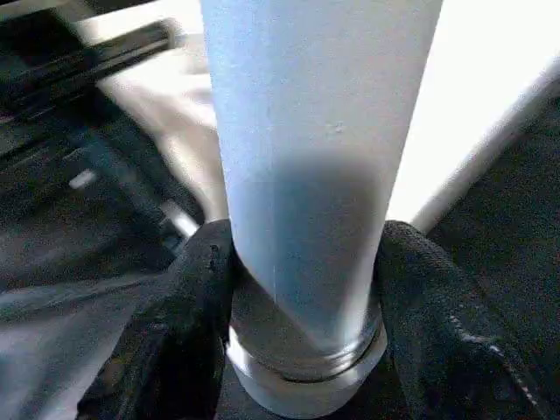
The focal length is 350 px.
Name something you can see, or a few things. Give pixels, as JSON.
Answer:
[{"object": "white leg", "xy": [316, 131]}]

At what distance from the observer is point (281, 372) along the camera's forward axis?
0.10 metres
